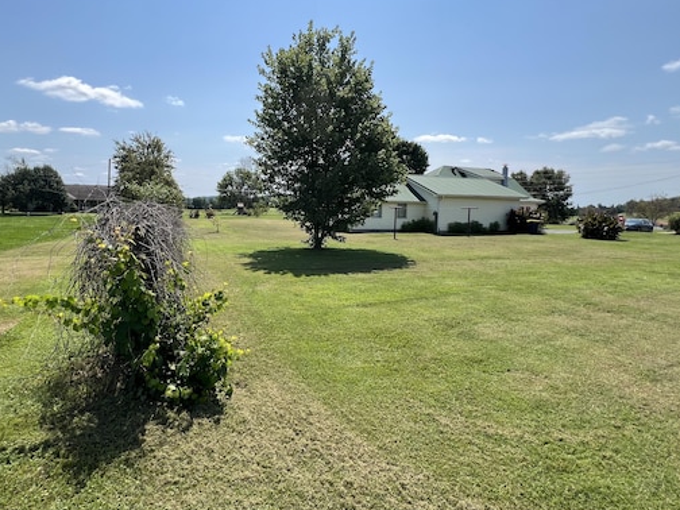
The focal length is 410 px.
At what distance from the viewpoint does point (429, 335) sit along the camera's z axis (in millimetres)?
5810

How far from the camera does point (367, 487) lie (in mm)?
2712

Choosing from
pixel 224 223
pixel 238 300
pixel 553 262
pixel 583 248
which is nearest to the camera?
pixel 238 300

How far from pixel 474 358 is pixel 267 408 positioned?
8.58 feet

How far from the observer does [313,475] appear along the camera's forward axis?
9.15 feet

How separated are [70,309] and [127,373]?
2.82ft

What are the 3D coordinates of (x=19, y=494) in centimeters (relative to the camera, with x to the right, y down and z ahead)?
(-188, 140, 237)

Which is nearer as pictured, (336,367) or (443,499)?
(443,499)

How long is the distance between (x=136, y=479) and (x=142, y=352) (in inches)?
45.3

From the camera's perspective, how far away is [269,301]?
24.2 feet

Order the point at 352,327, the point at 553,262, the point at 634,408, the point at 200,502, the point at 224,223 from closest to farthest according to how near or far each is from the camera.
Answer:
the point at 200,502, the point at 634,408, the point at 352,327, the point at 553,262, the point at 224,223

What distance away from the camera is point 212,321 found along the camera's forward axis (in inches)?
239

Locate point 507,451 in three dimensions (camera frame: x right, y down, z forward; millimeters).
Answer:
(1213, 1423, 3195)

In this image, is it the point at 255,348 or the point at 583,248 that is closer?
the point at 255,348

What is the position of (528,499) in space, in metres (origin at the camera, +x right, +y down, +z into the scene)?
(1.14, 1.49, 2.70)

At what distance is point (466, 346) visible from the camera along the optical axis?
5.44 metres

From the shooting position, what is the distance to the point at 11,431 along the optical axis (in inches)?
116

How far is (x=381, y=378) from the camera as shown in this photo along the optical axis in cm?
435

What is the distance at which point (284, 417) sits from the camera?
3.49 m

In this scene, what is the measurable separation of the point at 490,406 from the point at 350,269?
759 centimetres

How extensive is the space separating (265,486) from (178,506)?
52 cm

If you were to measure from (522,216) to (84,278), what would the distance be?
29.4 meters

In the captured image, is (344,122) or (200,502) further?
(344,122)
